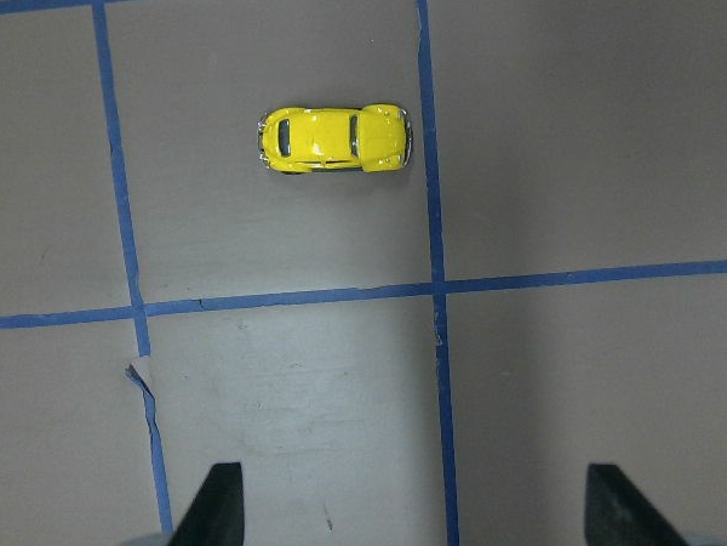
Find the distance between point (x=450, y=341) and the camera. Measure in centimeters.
Roughly 45.3 cm.
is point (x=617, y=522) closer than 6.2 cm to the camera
no
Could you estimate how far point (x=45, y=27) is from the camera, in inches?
16.8 in or so.
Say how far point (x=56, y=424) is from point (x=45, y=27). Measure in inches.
Close to 12.5 in.
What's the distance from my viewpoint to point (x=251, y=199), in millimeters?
442 mm.
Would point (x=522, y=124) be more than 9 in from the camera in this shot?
yes
